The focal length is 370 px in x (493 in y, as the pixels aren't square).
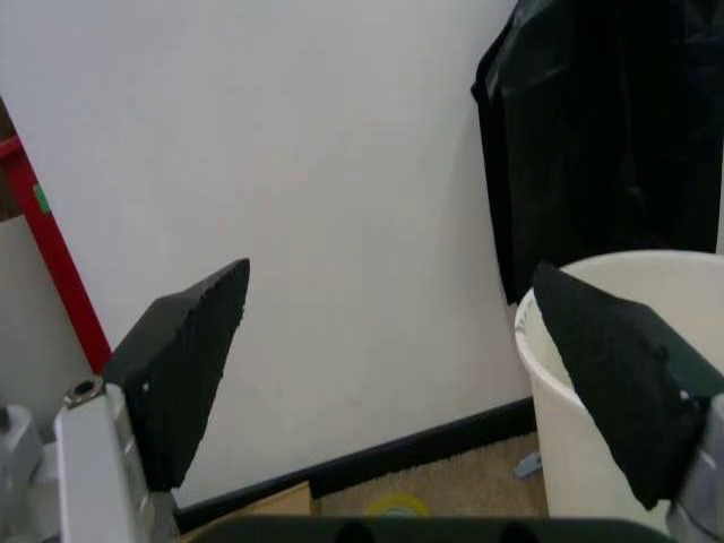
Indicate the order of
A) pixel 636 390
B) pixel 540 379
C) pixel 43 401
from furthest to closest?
pixel 43 401 → pixel 540 379 → pixel 636 390

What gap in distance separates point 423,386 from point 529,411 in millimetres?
191

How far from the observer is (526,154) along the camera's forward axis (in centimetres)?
48.2

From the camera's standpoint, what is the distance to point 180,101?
0.49 m

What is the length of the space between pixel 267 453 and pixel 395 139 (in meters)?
0.46

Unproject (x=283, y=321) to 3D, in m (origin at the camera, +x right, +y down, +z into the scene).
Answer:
(-0.127, 0.056, 0.582)

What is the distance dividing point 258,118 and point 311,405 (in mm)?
357

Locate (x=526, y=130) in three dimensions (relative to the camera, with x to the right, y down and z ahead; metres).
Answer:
(0.213, -0.141, 0.475)

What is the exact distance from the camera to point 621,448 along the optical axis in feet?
0.28

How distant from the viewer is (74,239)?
53.3cm

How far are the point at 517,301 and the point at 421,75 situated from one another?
28.4cm

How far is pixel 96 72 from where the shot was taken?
47.7 centimetres

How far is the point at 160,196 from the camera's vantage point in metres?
0.52

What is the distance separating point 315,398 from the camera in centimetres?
62.2

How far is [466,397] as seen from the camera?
63.5cm

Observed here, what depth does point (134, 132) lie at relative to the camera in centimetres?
49.8

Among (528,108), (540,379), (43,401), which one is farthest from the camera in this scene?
(43,401)

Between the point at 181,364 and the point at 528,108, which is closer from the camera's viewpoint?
the point at 181,364

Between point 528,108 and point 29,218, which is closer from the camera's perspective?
point 528,108

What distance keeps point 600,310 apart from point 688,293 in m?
0.47

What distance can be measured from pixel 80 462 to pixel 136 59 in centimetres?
54.1

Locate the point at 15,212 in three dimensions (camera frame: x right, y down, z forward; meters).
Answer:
(-0.719, -0.098, 0.739)

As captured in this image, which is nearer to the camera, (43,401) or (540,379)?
(540,379)
